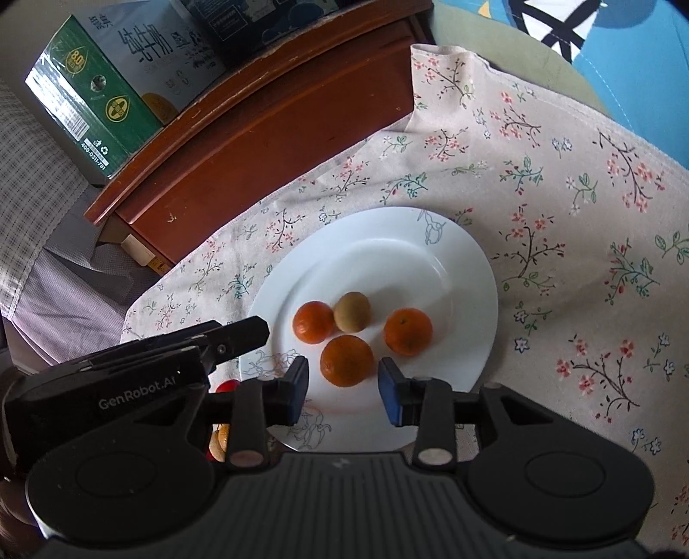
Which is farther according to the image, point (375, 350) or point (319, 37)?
point (319, 37)

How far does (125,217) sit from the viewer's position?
0.361 meters

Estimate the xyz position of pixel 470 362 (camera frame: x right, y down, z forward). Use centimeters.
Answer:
(7.6, 4.2, 17.2)

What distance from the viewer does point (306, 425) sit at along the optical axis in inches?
7.90

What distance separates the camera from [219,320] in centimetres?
32.2

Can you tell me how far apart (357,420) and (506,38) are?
29.8 centimetres

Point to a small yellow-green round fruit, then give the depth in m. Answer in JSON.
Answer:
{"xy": [352, 312], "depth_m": 0.217}

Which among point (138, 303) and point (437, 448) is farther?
point (138, 303)

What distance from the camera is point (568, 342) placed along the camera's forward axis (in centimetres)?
15.6

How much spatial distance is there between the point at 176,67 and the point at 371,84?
10.69 inches

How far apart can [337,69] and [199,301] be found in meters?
0.314

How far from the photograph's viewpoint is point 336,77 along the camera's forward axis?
29.4 centimetres

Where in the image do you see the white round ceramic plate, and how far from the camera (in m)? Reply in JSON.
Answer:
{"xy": [457, 241], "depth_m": 0.221}

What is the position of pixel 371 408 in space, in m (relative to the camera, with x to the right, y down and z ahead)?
(0.020, 0.075, 0.192)

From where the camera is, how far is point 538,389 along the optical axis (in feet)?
0.499

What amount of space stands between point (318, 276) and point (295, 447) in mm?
147

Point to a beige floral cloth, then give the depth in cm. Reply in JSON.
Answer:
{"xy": [560, 194], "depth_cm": 20.2}

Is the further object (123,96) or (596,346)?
(123,96)

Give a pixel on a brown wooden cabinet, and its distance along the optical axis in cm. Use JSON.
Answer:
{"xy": [280, 121], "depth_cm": 32.2}

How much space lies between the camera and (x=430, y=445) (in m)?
0.061

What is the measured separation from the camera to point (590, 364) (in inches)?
5.57

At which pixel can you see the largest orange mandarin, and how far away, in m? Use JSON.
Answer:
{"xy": [347, 360], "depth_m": 0.196}
